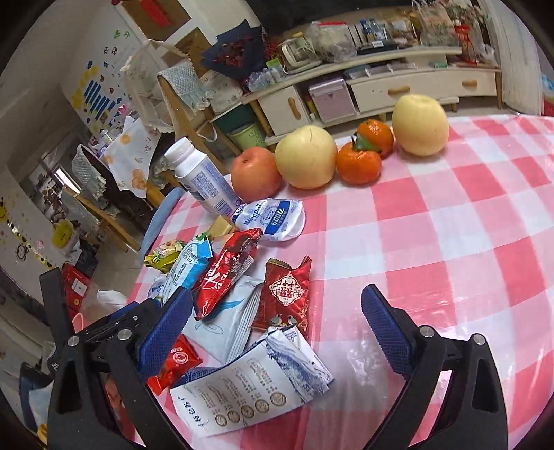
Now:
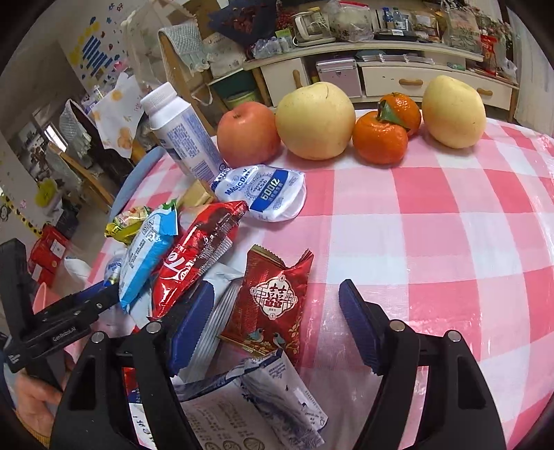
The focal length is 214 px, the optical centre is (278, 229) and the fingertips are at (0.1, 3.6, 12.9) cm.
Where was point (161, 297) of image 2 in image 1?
[204, 302]
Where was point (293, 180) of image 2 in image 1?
[294, 208]
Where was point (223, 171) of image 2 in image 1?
[240, 207]
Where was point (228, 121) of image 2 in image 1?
[239, 165]
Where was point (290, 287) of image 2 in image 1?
[297, 282]
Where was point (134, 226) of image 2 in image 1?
[171, 256]
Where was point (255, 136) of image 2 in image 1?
[261, 176]
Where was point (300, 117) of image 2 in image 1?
[293, 158]
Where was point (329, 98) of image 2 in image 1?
[312, 140]
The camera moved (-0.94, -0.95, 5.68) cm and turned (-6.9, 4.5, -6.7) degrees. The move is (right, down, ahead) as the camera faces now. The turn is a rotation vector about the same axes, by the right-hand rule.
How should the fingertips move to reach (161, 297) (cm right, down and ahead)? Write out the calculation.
Same point in image 1: (204, 302)
Lens distortion: noticeable, but triangulation still works here
Corrected for the turn = (204, 302) rotated by (6.9, -4.5, 6.7) degrees = (181, 266)
Disparity in y = 266 - 297 = -31 px
Pixels from centre = 266 - 229 = 37 px
Depth = (focal length * move down - pixels from centre * move ahead) / disparity = (214 * (-0.95) - 37 * 5.68) / (-31) = (-203.3 - 210.16) / (-31) = -413.46 / (-31) = 13.3 cm
Right of the camera ~ -8.5 cm
Down from the camera ~ 5.0 cm
Offset = (right, down, depth) - fingertips = (-8.5, 5.0, 13.3) - (0.1, 3.6, 12.9) = (-8.6, 1.4, 0.4) cm
If I closed now, would that point be between the fingertips? no
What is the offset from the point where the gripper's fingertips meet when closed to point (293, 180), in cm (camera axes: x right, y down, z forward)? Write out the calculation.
Same point in image 1: (294, 208)
Lens distortion: small
Corrected for the turn = (294, 208) rotated by (6.9, -4.5, 6.7) degrees = (281, 183)
Disparity in x = 281 - 293 = -12 px
Pixels from centre = 281 - 278 = 3 px
Depth = (focal length * move right - pixels from centre * move ahead) / disparity = (214 * (-0.94) - 3 * 5.68) / (-12) = (-201.16 - 17.04) / (-12) = -218.2 / (-12) = 18.2 cm
Right of the camera = (x - centre x) * depth / focal length = (293 - 278) * 18.2 / 214 = 1.3 cm
Down from the camera = (y - centre y) * depth / focal length = (180 - 229) * 18.2 / 214 = -4.2 cm
Offset = (right, down, depth) - fingertips = (1.3, -4.2, 18.2) - (0.1, 3.6, 12.9) = (1.2, -7.8, 5.3) cm
If I closed now, would that point be between the fingertips? no
